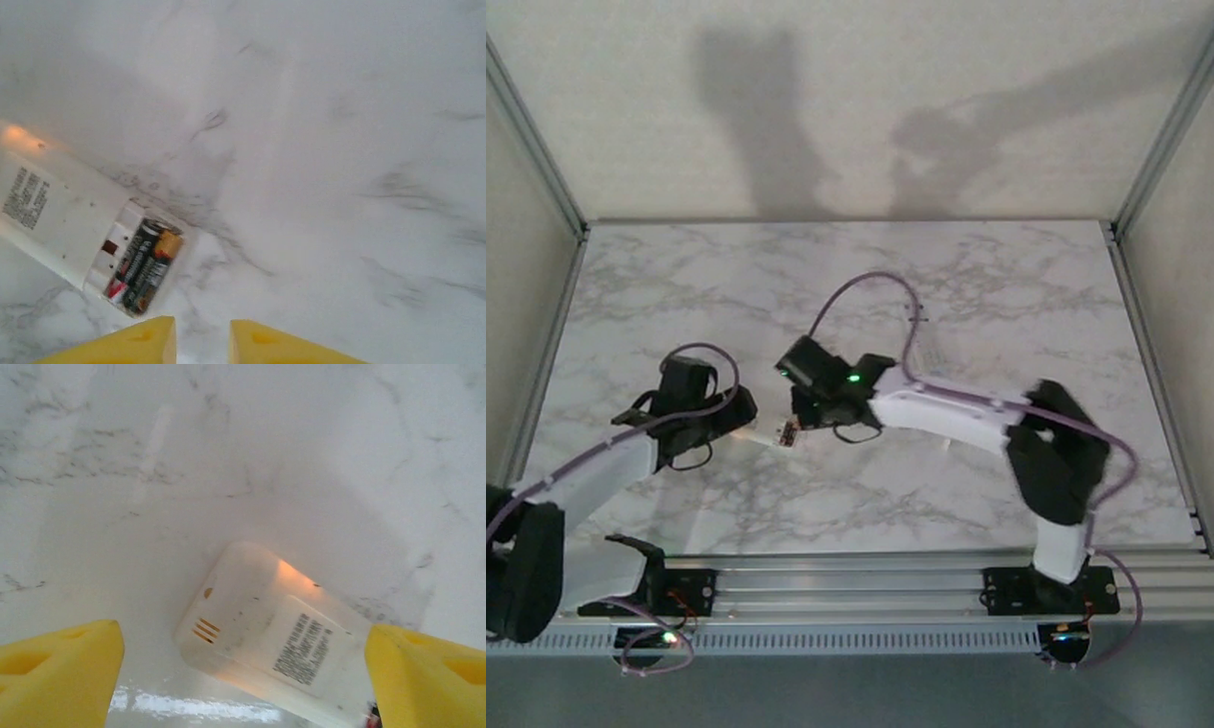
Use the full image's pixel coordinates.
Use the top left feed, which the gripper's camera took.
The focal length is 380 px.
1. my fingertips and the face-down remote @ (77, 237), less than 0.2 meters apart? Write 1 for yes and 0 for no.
1
